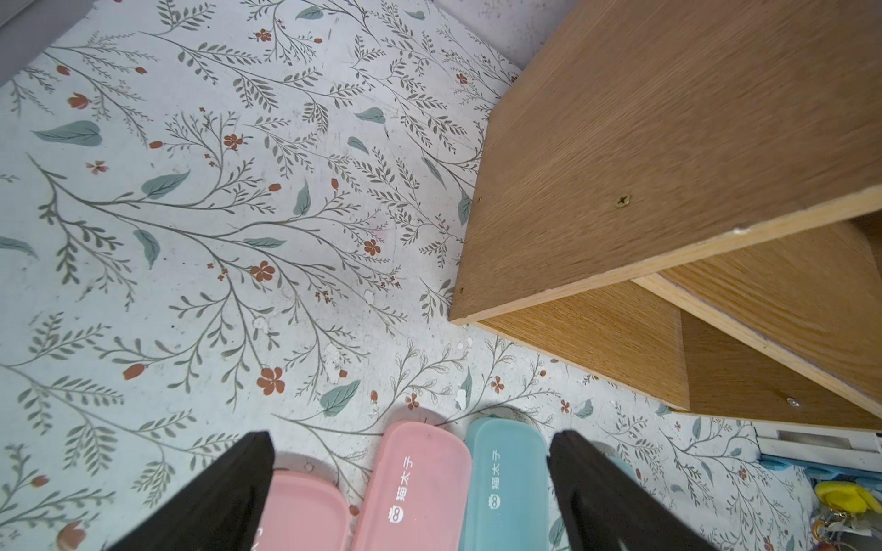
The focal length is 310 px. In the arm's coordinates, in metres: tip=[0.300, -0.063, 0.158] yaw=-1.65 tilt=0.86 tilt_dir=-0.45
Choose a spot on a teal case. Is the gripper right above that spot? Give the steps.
Teal case: pixel (506, 508)
Going straight down, the gripper lands at: (340, 407)
Error right in the picture ≈ 0.127 m
Error up in the picture ≈ -0.070 m
Picture right, in the arm's axes = (cos(yaw), sin(yaw)) = (cos(-1.65), sin(-1.65)) = (-0.079, -0.997)
Picture up, in the arm's axes = (-sin(yaw), cos(yaw)) = (0.997, -0.079)
Move = error right × picture right + error up × picture up = 0.127 × (-0.079, -0.997) + (-0.070) × (0.997, -0.079) = (-0.080, -0.121) m
New position = tip + move = (0.300, -0.063) + (-0.080, -0.121) = (0.220, -0.184) m
Length of the move = √((-0.080)² + (-0.121)²) = 0.145 m
Lined up (within 0.02 m)? 0.145 ≥ 0.02, so no
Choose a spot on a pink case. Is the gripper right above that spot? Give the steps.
Pink case: pixel (418, 488)
Going straight down, the gripper lands at: (340, 407)
Error right in the picture ≈ 0.054 m
Error up in the picture ≈ -0.050 m
Picture right, in the arm's axes = (cos(yaw), sin(yaw)) = (cos(-1.65), sin(-1.65)) = (-0.079, -0.997)
Picture up, in the arm's axes = (-sin(yaw), cos(yaw)) = (0.997, -0.079)
Move = error right × picture right + error up × picture up = 0.054 × (-0.079, -0.997) + (-0.050) × (0.997, -0.079) = (-0.054, -0.050) m
New position = tip + move = (0.300, -0.063) + (-0.054, -0.050) = (0.246, -0.113) m
Length of the move = √((-0.054)² + (-0.050)²) = 0.074 m
Lined up (within 0.02 m)? 0.074 ≥ 0.02, so no
